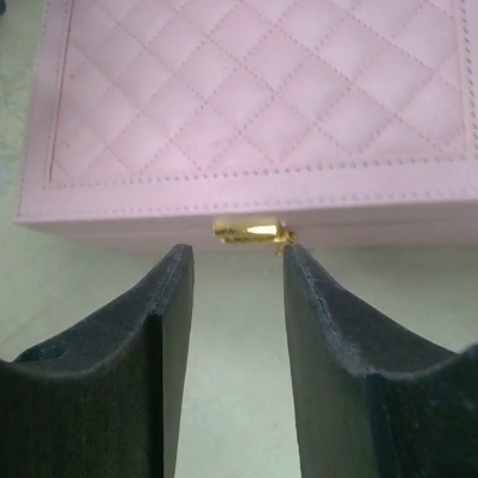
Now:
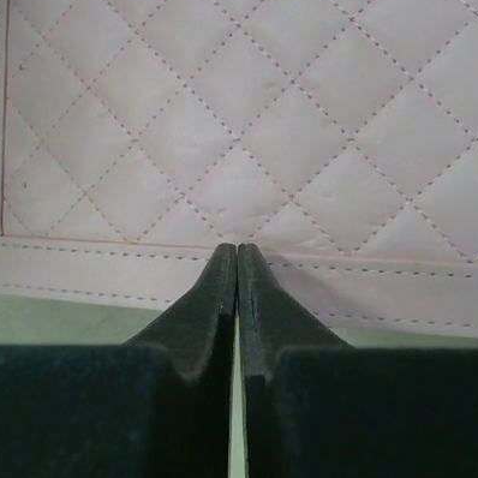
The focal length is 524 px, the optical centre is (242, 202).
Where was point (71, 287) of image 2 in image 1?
[99, 210]
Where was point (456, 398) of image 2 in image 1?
on the gripper
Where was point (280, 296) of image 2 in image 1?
on the gripper
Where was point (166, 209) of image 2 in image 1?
[163, 151]
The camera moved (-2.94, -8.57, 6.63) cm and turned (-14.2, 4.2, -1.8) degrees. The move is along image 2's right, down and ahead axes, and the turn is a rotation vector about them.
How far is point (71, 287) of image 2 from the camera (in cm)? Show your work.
In image 1: (99, 210)
Lens distortion: small
Corrected for the turn = (99, 210) rotated by (14.2, -4.2, 1.8) degrees = (54, 71)
Parallax in y = 71 - 287 = -216 px
Pixels from centre = 71 - 202 = -131 px
Depth = (focal length × move down - pixels from centre × move ahead) / parallax = (524 × (-8.57) - (-131) × 6.63) / (-216) = (-4490.68 - (-868.53)) / (-216) = -3622.15 / (-216) = 16.8 cm
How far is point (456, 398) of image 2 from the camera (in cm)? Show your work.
In image 1: it moves with the camera, so can't triangulate
Depth by eye ≈ 3.2 cm
